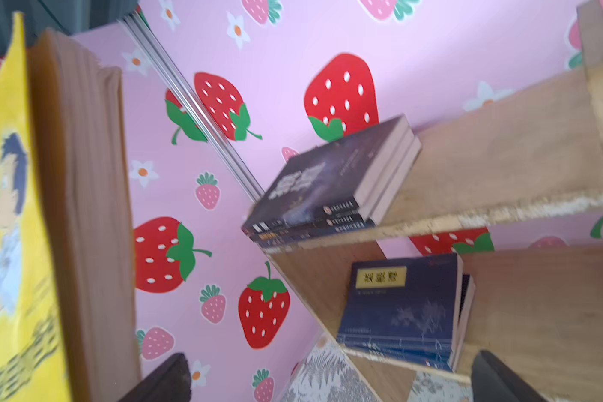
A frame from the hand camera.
For a student exercise: find the displacement, in the gripper frame, from the fingertips to the yellow cover at (6, 239).
Answer:
Left: 17.3 centimeters, up: 0.5 centimeters, forward: 6.5 centimeters
By how much, and which way, is the black book at (325, 184) off to the side of the gripper?
Answer:
Left: 0.8 centimeters
The gripper tips — how far from the yellow label at (383, 277)?
Answer:
Around 38.9 centimeters
I need the approach-axis distance from the fingertips to the black book at (325, 184).
Answer:
Around 23.1 centimeters
